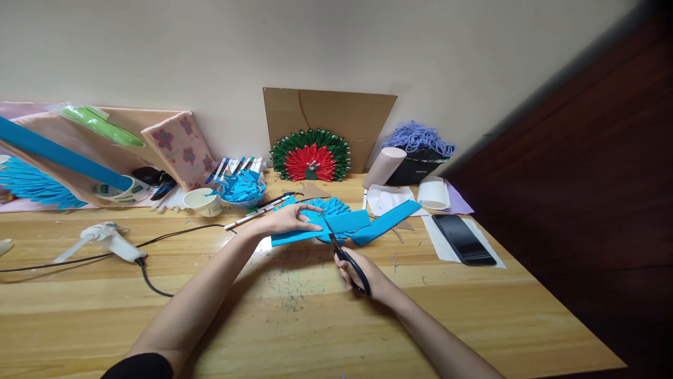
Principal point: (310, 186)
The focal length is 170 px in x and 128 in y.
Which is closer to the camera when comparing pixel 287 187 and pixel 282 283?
pixel 282 283

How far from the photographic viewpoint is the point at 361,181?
55.1cm

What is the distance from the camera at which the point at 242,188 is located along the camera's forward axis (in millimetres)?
390

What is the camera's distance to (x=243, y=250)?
25.0 centimetres

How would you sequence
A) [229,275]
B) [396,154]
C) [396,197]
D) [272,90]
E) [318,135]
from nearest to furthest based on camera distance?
1. [229,275]
2. [272,90]
3. [396,154]
4. [318,135]
5. [396,197]

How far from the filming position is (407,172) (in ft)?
1.799

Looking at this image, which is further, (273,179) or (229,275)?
(273,179)

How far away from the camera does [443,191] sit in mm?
489

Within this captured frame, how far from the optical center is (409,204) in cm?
47.6

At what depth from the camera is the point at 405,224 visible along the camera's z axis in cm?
43.0

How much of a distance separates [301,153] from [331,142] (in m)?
0.092

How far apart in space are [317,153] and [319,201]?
18.6cm

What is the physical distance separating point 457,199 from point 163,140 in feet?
2.499

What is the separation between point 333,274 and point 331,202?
21.8 cm

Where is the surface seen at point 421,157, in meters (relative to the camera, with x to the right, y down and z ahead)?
(0.300, -0.104, 0.447)

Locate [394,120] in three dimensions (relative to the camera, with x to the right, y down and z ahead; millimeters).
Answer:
(227, -235, 443)

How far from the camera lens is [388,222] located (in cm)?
42.6

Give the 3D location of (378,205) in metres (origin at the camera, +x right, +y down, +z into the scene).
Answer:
(0.195, 0.071, 0.473)

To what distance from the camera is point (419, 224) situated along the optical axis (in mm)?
434

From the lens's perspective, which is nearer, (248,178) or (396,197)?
(248,178)

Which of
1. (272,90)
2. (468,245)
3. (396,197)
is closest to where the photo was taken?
(272,90)

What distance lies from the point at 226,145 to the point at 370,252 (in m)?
0.537

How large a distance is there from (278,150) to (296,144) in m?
0.058
